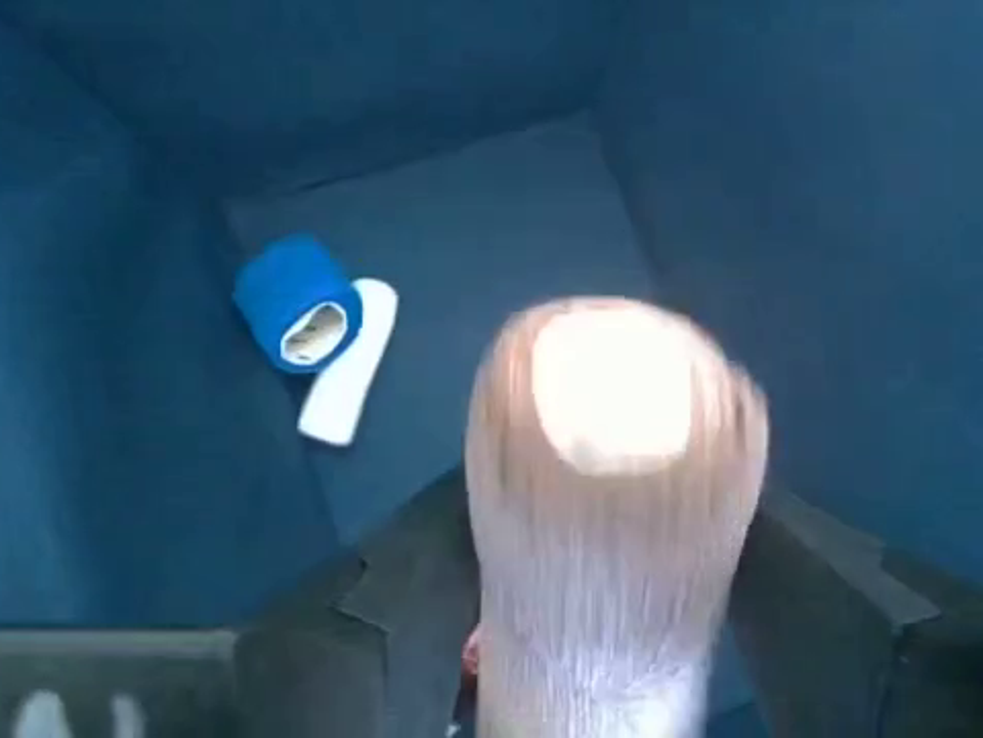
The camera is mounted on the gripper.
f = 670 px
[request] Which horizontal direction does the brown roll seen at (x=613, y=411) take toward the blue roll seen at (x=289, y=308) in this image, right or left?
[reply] left
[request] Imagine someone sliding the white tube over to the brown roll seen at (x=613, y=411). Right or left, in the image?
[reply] right
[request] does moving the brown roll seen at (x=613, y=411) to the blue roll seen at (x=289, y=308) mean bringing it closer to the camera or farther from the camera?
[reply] farther
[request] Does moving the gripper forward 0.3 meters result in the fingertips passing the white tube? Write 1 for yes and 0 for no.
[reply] 1
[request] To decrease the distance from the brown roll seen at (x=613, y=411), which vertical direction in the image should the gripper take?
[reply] up
